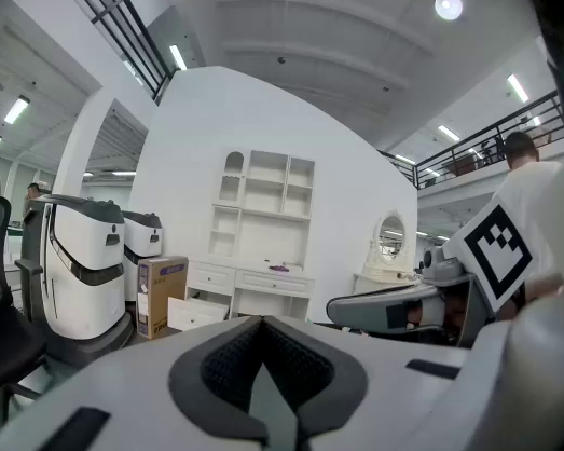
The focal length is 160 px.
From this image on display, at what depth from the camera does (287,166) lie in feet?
5.269

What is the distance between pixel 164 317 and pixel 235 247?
3.098 ft

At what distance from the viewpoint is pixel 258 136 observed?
6.031 ft

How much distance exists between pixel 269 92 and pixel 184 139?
1.313 metres

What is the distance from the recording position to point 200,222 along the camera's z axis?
1.658 m

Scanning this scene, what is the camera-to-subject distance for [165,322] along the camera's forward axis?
3.617ft

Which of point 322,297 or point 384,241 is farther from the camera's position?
point 384,241

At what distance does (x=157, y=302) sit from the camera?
1.014 m

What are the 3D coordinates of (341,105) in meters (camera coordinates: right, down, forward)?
(1.386, -2.700, 3.206)

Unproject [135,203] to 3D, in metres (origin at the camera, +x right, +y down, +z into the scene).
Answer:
(-1.836, -0.319, 1.579)

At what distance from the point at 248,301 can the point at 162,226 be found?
134.6 cm

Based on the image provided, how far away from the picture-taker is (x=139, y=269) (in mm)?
939

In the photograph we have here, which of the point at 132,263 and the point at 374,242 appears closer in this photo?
the point at 132,263

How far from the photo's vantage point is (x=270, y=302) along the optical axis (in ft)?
5.603

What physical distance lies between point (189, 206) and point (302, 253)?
135.5cm

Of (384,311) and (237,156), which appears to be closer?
(384,311)

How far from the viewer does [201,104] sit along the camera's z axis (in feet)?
5.928

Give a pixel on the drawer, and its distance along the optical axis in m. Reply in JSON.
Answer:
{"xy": [197, 311], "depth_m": 0.833}
